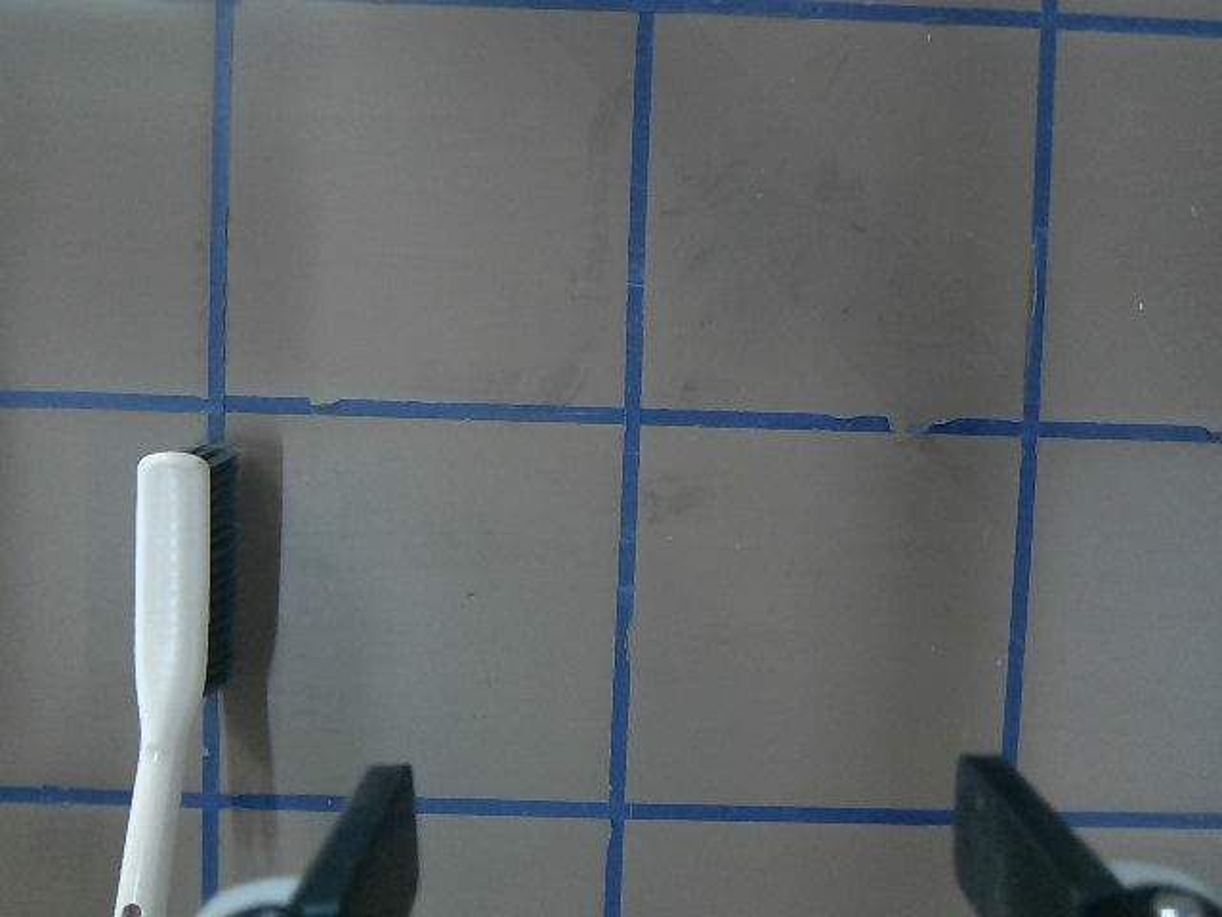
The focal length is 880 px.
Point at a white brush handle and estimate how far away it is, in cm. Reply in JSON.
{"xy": [172, 478], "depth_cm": 46.3}
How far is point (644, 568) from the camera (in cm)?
52.3
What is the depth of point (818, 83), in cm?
50.7
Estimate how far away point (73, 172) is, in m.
0.50
